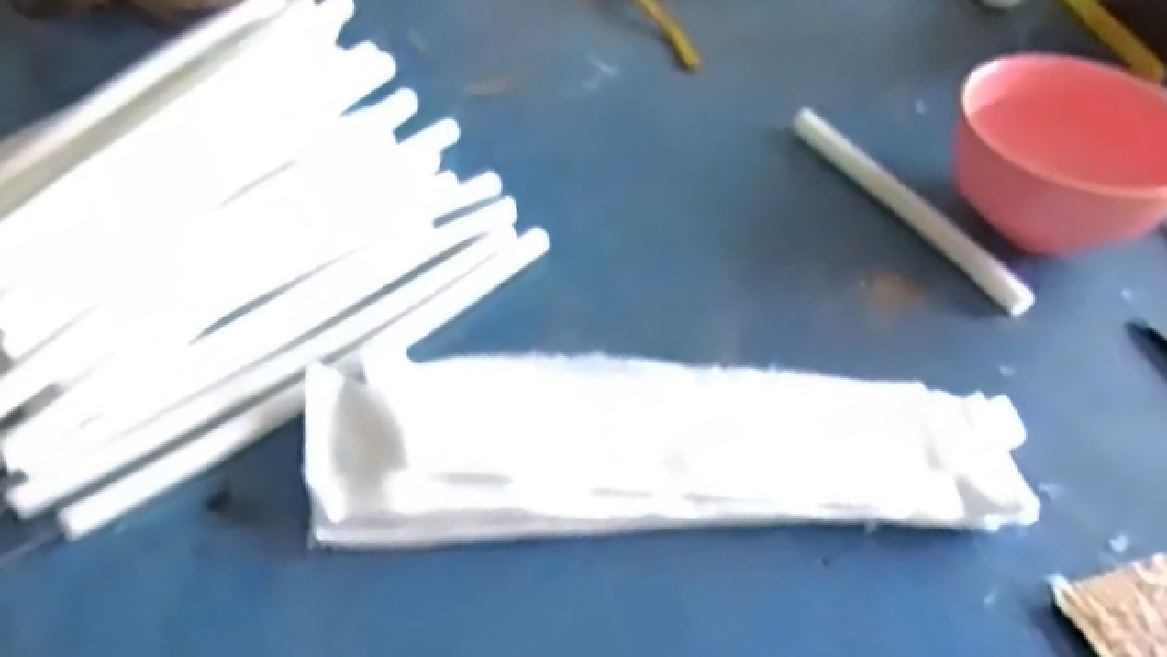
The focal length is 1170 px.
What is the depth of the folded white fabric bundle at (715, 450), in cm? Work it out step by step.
Opposite edges: (302, 455), (1013, 450)
True span ≈ 37.6 cm
Span in pixels = √((1013 - 302)² + (455 - 450)²) = 711 px
Distance from the camera = focal length · true span / span in pixels = 1170 · 37.6 / 711 = 61.9 cm
